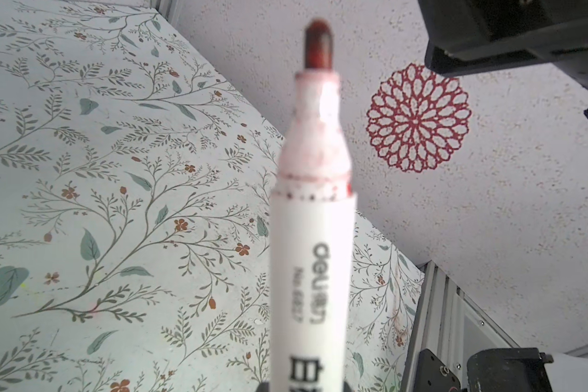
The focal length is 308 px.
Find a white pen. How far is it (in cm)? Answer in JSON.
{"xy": [314, 255], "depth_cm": 5.4}
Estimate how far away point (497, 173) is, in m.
0.510
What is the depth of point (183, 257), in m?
0.331
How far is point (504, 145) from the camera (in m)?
0.489
